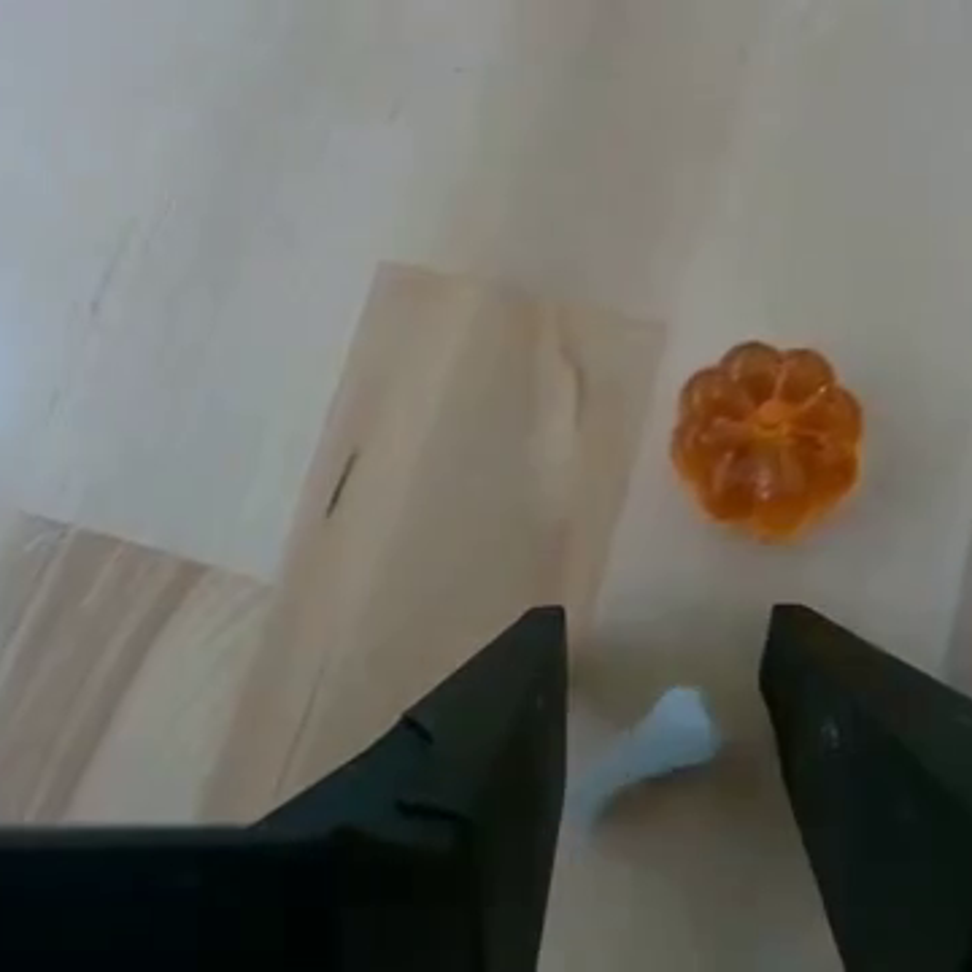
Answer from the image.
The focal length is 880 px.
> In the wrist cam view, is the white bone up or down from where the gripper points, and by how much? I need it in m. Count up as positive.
-0.012
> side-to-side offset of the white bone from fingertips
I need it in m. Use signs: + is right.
-0.003
